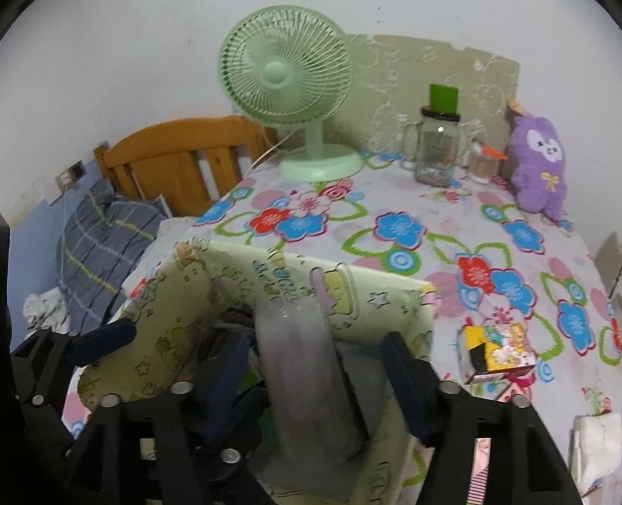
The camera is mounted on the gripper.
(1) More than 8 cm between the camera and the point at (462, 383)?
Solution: Yep.
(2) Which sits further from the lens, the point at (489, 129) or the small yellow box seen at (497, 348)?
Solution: point at (489, 129)
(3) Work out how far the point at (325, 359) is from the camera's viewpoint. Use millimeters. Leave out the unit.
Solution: 158
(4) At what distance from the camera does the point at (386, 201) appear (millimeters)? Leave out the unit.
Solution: 399
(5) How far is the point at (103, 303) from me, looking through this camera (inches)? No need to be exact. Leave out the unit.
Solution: 24
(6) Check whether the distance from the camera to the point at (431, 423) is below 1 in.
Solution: Nope.
